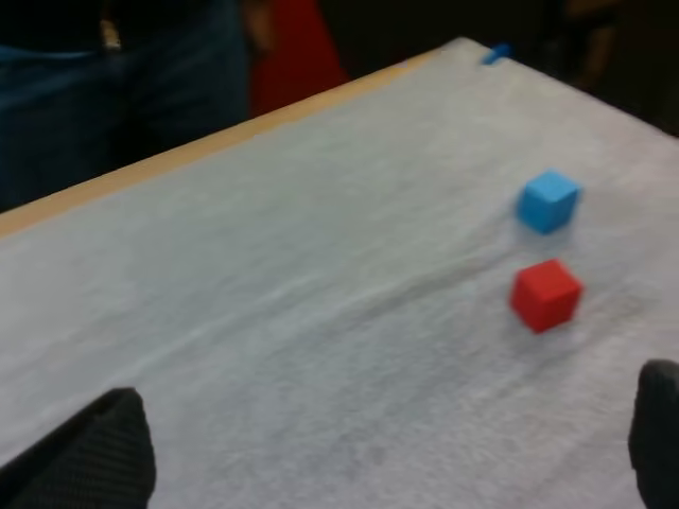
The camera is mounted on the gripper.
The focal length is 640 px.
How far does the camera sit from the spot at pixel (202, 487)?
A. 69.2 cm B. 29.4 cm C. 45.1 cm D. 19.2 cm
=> C
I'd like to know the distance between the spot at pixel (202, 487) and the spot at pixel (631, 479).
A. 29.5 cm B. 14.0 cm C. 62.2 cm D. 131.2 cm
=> A
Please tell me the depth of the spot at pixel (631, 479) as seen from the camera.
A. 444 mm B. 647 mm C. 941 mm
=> A
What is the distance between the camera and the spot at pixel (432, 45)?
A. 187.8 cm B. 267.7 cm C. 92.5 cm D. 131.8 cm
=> D
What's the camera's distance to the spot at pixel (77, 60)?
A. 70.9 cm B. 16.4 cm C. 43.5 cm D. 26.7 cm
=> A
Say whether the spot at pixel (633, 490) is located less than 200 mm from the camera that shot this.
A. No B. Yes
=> A
